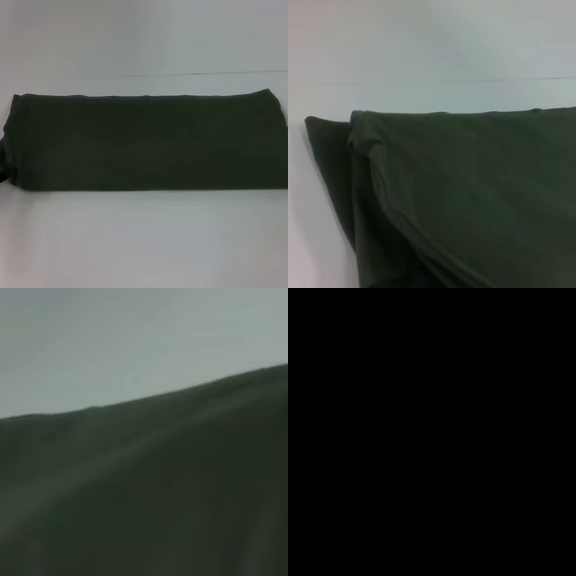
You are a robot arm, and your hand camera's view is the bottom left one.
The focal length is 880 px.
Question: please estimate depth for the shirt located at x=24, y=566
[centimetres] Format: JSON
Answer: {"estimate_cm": 35.8}

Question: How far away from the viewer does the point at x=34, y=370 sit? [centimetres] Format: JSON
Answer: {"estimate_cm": 55.0}

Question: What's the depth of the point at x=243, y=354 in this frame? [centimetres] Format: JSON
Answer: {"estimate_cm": 47.5}

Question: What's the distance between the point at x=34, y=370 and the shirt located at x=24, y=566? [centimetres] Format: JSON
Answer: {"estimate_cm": 21.4}

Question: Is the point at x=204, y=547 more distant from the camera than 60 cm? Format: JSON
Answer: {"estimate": false}

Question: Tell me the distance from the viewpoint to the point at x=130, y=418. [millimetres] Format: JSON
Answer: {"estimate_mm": 449}

